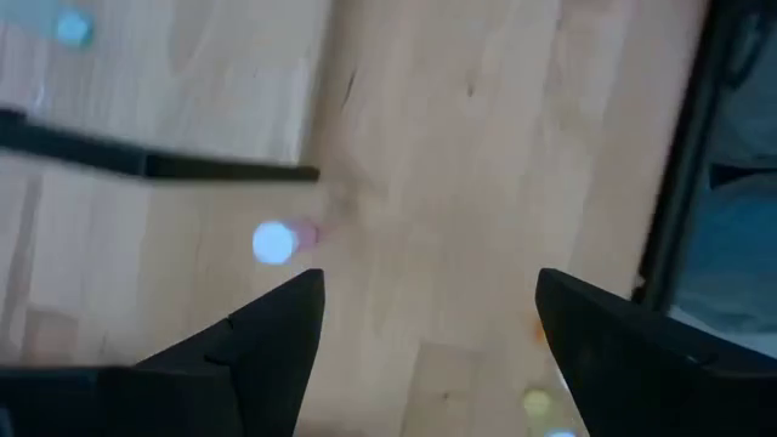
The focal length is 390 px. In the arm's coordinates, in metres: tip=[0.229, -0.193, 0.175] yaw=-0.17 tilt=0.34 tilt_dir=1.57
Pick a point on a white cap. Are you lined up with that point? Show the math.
White cap: at (276, 242)
Going straight down, the gripper lands at: (421, 244)
Gap right in the image ≈ -0.089 m
Gap up in the image ≈ 0.005 m
Image right, in the arm's axes = (cos(yaw), sin(yaw)) = (cos(-0.17), sin(-0.17)) = (0.986, -0.169)
Image up, in the arm's axes = (-sin(yaw), cos(yaw)) = (0.169, 0.986)
Move = gap right × image right + gap up × image up = -0.089 × (0.986, -0.169) + 0.005 × (0.169, 0.986) = (-0.087, 0.020) m
Goal = tip + move = (0.229, -0.193) + (-0.087, 0.020) = (0.142, -0.173) m
Distance to move = √((-0.087)² + 0.020²) = 0.089 m
Lined up (within 0.02 m)? 0.089 ≥ 0.02, so no
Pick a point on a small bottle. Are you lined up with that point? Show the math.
Small bottle: at (61, 26)
Going straight down, the gripper lands at: (421, 244)
Gap right in the image ≈ -0.234 m
Gap up in the image ≈ 0.144 m
Image right, in the arm's axes = (cos(yaw), sin(yaw)) = (cos(-0.17), sin(-0.17)) = (0.986, -0.169)
Image up, in the arm's axes = (-sin(yaw), cos(yaw)) = (0.169, 0.986)
Move = gap right × image right + gap up × image up = -0.234 × (0.986, -0.169) + 0.144 × (0.169, 0.986) = (-0.206, 0.182) m
Goal = tip + move = (0.229, -0.193) + (-0.206, 0.182) = (0.023, -0.011) m
Distance to move = √((-0.206)² + 0.182²) = 0.275 m
Lined up (within 0.02 m)? 0.275 ≥ 0.02, so no
